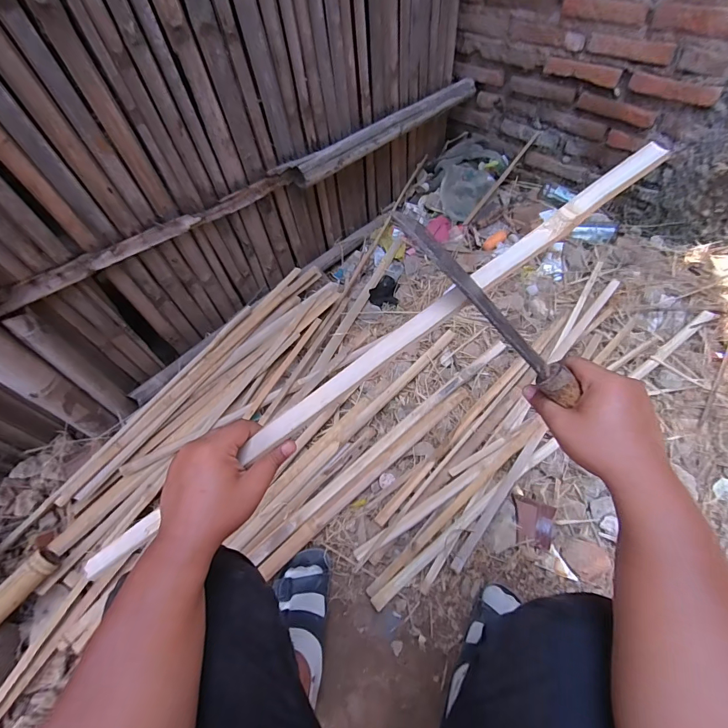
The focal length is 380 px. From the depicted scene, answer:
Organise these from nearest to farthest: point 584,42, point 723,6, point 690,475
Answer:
point 690,475
point 723,6
point 584,42

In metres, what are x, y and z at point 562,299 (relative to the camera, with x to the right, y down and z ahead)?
(0.583, -0.189, 1.107)

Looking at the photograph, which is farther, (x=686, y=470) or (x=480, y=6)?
(x=480, y=6)

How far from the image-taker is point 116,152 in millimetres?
712

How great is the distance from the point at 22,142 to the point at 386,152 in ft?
3.124

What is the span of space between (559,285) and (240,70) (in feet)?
3.235

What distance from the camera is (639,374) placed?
91.2 centimetres

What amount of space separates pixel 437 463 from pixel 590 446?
0.511m

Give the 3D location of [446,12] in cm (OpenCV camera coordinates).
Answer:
(25.1, -107.4, 114.9)

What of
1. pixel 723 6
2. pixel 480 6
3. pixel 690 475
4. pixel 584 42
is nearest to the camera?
pixel 690 475

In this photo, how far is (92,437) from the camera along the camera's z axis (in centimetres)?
87.6

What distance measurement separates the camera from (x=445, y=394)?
919 millimetres

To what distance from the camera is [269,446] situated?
378 mm

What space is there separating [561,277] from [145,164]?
43.63 inches

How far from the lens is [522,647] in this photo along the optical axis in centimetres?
34.7

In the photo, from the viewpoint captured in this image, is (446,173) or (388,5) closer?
(388,5)

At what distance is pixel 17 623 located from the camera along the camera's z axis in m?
0.698

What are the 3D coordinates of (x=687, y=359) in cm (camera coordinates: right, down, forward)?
(79.7, -1.0, 92.7)

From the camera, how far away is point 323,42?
90.4 centimetres

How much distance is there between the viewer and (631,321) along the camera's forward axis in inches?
39.77

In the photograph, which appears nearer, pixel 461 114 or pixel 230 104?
pixel 230 104

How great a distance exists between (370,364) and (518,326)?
0.790 metres

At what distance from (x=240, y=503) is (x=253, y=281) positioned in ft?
2.752
